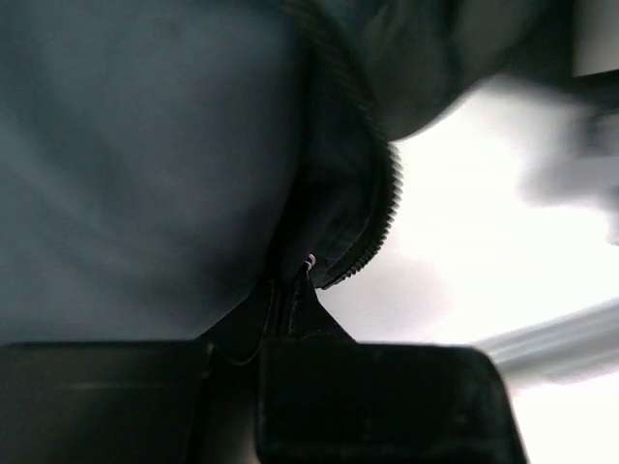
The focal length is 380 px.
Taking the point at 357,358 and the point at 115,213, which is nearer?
the point at 357,358

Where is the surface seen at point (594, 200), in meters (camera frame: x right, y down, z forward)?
(0.141, -0.017, 0.181)

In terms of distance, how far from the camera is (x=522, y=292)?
0.20m

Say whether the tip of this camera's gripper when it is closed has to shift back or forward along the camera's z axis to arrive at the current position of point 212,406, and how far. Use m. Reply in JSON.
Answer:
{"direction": "back", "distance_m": 0.105}

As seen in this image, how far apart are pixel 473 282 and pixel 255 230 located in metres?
0.12

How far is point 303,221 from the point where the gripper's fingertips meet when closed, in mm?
26

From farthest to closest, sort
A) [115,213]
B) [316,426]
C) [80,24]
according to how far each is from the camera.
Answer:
[115,213], [80,24], [316,426]

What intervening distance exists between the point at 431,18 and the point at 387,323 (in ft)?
0.47

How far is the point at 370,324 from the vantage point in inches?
8.11

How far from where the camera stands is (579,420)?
0.820 feet

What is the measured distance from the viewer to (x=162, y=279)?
19.2cm

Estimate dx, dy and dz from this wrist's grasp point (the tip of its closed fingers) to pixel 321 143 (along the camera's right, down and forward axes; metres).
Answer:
(0.013, -0.055, 0.006)

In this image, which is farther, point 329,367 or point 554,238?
point 554,238

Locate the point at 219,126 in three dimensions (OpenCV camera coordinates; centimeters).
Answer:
(-3.4, -4.4, 15.4)

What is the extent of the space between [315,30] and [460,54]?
0.06 metres

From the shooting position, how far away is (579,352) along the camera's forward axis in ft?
0.74

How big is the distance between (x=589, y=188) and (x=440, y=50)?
0.343 ft

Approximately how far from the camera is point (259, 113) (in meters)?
0.15

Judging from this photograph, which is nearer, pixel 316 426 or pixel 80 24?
pixel 316 426

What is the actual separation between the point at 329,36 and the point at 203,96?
0.05 meters

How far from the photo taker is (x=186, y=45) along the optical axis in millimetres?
137

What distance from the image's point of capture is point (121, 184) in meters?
0.17

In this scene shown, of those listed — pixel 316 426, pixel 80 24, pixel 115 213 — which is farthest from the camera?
pixel 115 213

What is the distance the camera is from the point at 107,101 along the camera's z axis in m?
0.15

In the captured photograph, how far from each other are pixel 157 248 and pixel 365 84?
0.394 feet

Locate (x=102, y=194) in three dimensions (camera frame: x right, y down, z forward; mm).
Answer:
(-90, -18, 169)

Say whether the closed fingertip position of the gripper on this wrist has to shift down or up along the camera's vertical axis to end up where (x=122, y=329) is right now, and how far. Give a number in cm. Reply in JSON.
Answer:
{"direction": "down", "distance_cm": 3.4}
